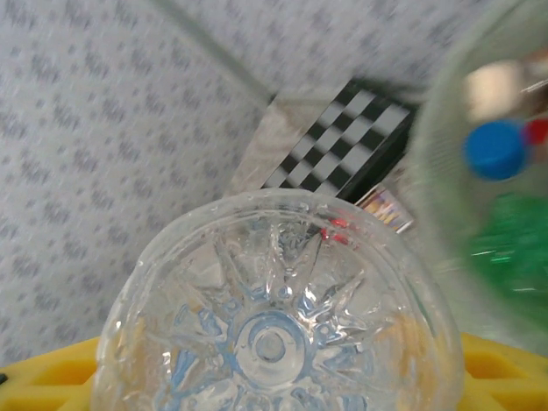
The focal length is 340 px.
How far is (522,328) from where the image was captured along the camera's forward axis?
147 mm

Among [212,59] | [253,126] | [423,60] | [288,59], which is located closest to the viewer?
[423,60]

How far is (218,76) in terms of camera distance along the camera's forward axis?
32.19 inches

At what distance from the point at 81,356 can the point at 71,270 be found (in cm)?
74.4

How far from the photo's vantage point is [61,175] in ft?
2.150

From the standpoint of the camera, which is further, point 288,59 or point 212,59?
point 212,59

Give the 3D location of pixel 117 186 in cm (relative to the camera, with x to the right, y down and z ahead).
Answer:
(-33.4, -4.1, 72.5)

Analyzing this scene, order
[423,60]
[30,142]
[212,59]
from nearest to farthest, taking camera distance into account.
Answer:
[423,60] < [30,142] < [212,59]

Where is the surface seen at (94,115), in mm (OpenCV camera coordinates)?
(-353, -177, 668)

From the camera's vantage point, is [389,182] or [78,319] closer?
[389,182]

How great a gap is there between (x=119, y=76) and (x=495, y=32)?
66.6 centimetres

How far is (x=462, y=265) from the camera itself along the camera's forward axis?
0.563 ft

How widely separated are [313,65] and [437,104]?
519mm

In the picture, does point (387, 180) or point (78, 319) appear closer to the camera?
point (387, 180)

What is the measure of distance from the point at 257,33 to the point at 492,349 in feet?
2.310

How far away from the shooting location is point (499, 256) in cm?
17.0

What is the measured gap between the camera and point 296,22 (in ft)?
1.906

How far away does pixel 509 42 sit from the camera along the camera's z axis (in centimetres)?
21.3

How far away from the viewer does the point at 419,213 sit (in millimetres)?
192

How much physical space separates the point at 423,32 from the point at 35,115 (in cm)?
65.5

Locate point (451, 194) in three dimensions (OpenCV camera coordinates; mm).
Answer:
(108, -6, 206)

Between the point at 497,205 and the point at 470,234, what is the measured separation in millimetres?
21

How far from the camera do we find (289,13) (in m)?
0.567
